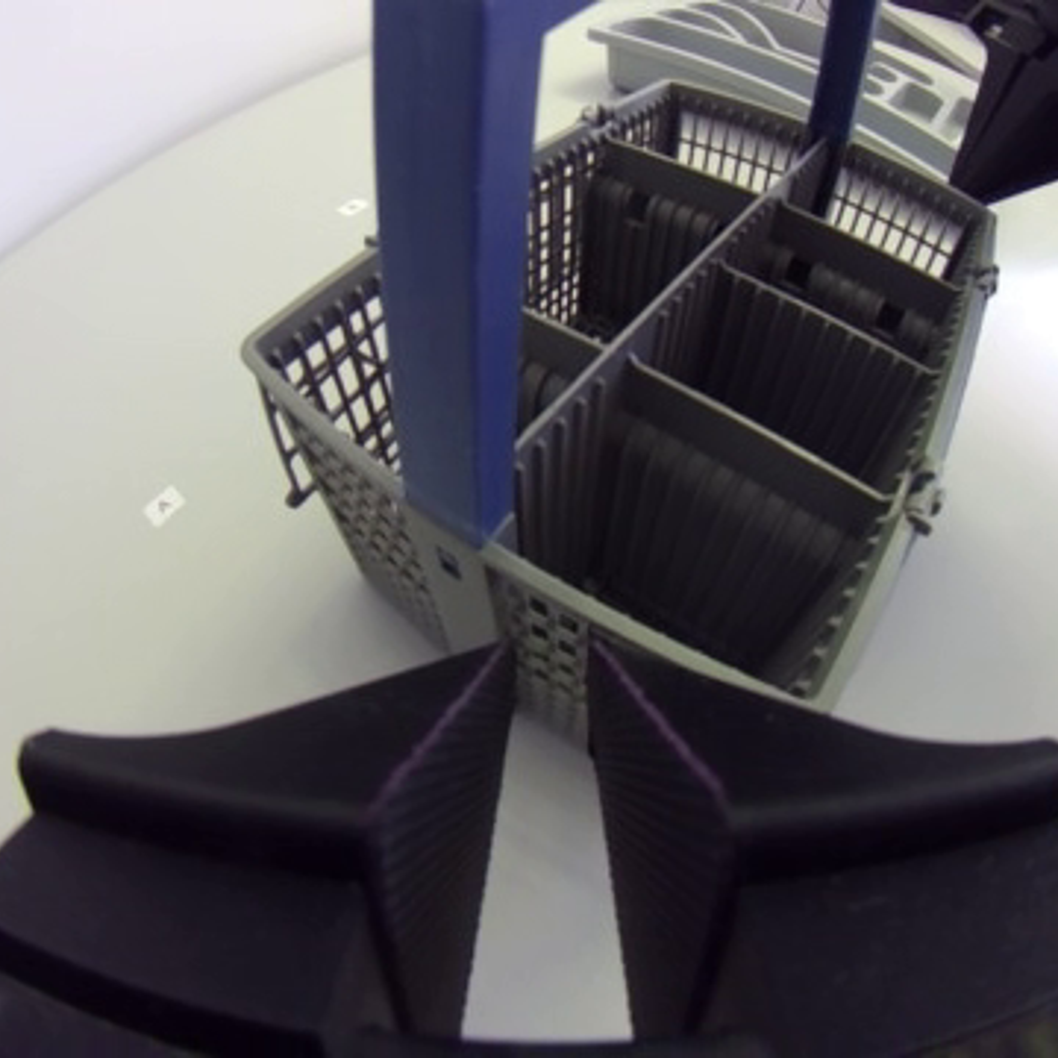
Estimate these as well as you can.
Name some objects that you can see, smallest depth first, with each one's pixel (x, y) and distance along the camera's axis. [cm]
1. gray plastic cutlery basket: [745, 357], 18.4 cm
2. gray plastic tray: [915, 104], 50.2 cm

